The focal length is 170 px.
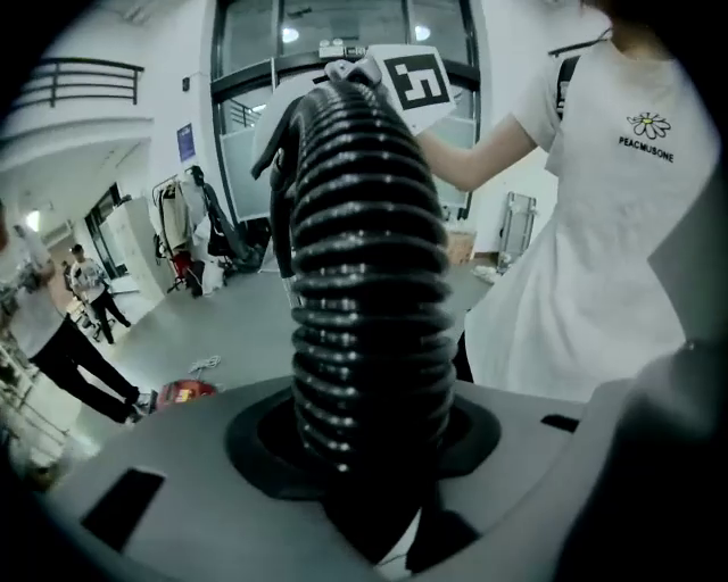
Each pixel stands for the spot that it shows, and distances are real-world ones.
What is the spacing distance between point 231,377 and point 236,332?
0.463m

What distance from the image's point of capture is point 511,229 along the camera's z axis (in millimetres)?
2086

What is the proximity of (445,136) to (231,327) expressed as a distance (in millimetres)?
3355

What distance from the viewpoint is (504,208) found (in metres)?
1.957

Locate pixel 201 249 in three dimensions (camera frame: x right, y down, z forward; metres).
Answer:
(-2.066, -0.507, 1.745)

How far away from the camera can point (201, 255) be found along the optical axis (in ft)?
5.914

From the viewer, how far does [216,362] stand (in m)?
1.055

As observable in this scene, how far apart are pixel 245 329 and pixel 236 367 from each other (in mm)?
397

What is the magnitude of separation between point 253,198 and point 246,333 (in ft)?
6.327

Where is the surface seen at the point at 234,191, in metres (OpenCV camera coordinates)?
(-1.815, -1.399, 1.966)

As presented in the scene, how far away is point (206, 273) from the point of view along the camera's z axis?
5.816 feet

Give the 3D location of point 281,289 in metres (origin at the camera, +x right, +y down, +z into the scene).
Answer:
(-0.900, 0.010, 1.853)

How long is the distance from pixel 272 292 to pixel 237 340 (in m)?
0.679

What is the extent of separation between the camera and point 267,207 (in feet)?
7.160

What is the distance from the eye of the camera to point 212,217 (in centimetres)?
163.1

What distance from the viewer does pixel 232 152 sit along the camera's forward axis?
164.8 centimetres

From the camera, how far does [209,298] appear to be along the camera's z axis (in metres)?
1.726
